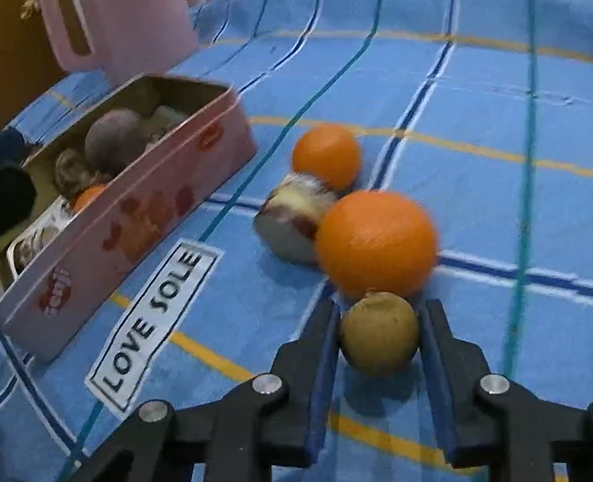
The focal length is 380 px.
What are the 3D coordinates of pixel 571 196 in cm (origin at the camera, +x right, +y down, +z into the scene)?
(13.5, -2.1, 15.1)

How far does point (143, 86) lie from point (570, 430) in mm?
359

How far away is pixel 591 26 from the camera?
0.212 m

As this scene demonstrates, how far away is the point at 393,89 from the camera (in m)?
0.254

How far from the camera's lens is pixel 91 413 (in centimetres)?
14.8

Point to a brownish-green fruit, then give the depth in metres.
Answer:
(379, 332), 0.106 metres

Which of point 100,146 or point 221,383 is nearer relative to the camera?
point 221,383

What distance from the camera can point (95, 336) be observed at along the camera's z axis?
0.178m

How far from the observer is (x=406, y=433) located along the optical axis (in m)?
0.113

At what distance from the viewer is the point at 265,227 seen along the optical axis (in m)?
0.163

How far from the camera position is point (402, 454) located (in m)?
0.109

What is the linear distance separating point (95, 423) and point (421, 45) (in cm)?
36.3

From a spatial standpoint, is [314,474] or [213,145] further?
[213,145]

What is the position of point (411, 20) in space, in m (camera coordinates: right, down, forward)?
(0.103, -0.213, 0.310)

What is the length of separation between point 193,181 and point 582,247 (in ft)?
0.675

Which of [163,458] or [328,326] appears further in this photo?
[328,326]

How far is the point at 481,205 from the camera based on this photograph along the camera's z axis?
165mm

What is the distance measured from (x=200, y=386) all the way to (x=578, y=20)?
37.9 centimetres

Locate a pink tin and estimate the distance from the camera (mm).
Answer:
[124,233], 194 mm

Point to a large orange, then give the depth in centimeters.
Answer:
(376,244), 12.6 centimeters
